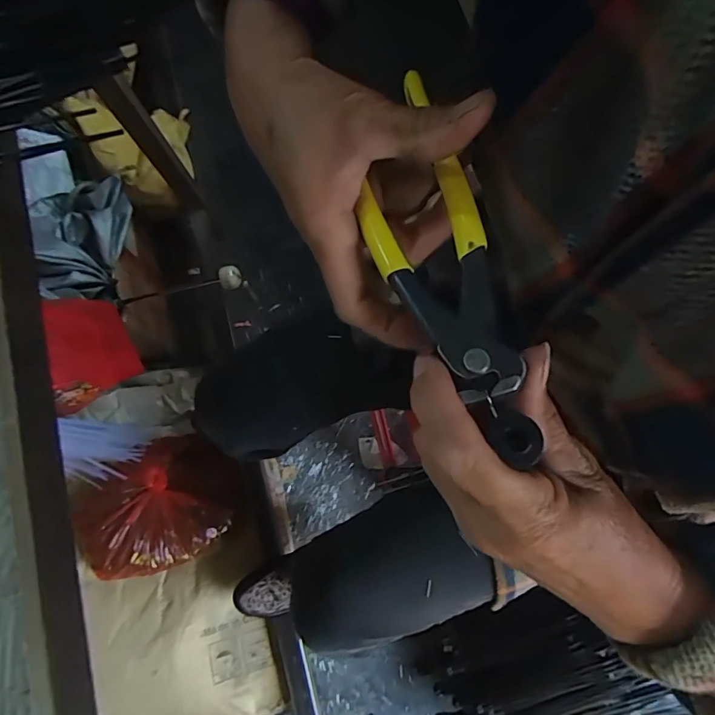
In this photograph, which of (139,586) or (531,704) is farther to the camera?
(139,586)

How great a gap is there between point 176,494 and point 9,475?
0.654 metres

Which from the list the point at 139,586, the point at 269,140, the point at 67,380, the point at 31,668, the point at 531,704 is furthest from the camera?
the point at 139,586

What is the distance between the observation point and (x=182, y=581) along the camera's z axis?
0.873 meters

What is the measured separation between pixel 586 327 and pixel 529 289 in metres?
0.038

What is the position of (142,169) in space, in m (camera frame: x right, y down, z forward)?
(-0.440, -0.385, 0.962)

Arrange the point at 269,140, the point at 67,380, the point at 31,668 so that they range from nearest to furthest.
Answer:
the point at 269,140, the point at 31,668, the point at 67,380

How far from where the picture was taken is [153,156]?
0.911m

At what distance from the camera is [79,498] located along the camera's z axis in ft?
2.828

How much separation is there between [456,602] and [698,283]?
36.7 cm

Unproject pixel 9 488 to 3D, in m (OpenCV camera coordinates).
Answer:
(-0.183, 0.069, 0.247)

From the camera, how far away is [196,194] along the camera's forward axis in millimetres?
1019

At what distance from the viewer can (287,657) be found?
828mm

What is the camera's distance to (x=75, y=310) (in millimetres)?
653

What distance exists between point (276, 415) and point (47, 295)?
2.016ft

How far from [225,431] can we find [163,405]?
62.4cm

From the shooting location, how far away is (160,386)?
1054 mm

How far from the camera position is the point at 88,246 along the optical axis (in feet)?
2.887

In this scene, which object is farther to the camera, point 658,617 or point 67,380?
point 67,380

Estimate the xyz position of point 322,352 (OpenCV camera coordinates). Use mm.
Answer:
(-35, -4, 461)

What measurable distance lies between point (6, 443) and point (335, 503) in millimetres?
814

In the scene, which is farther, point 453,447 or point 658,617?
point 658,617

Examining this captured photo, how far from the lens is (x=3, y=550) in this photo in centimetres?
23.9
